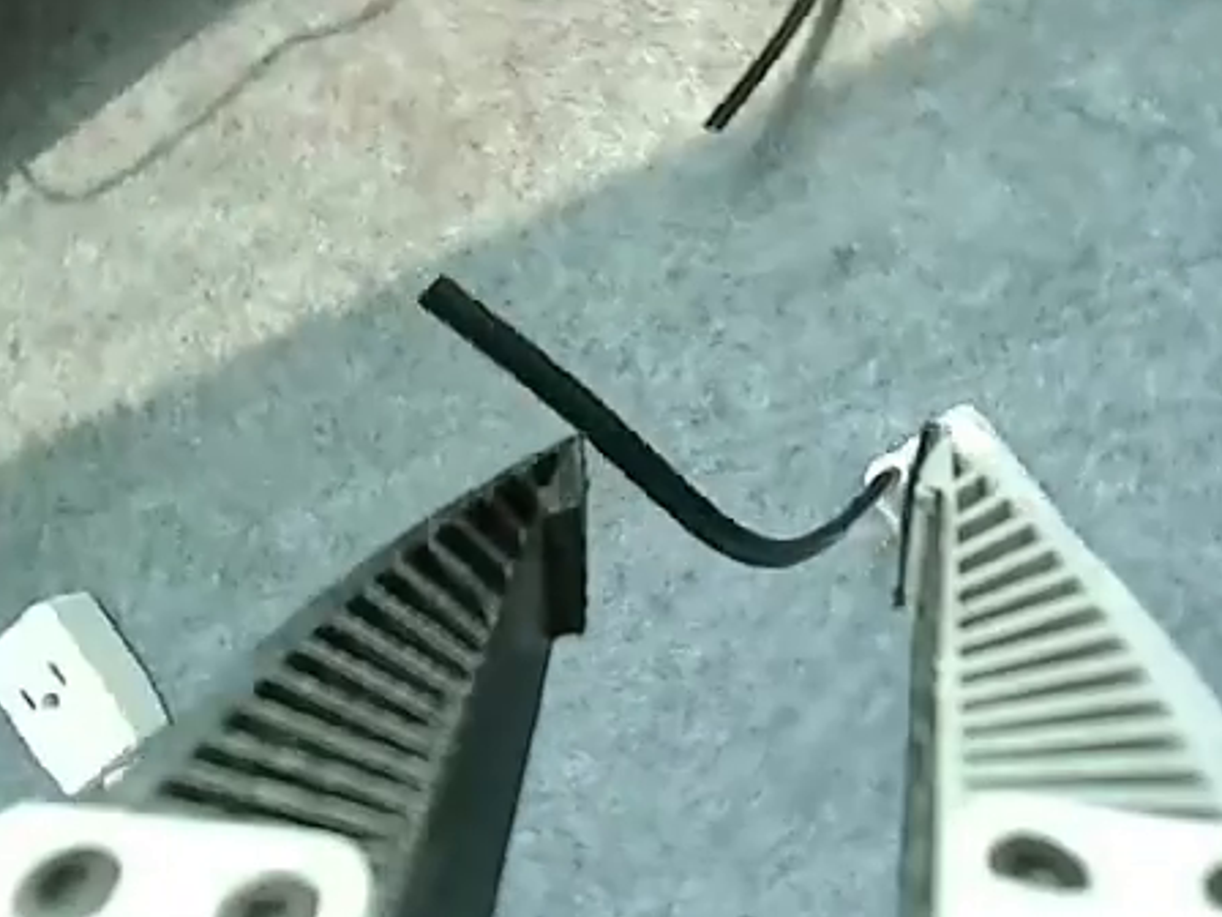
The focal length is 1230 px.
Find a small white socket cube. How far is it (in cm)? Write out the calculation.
Pixel: (69, 689)
Edge pixels: (15, 726), (126, 647)
Size in the image = √((126 − 15)² + (726 − 647)²) = 136 px
Physical size ≈ 3.8 cm
Depth = focal length × physical size ÷ size in the image = 1230 × 3.8 ÷ 136 = 34.4 cm
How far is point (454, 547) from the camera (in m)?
0.110
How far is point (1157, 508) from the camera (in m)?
0.279
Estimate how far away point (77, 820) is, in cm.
7.5
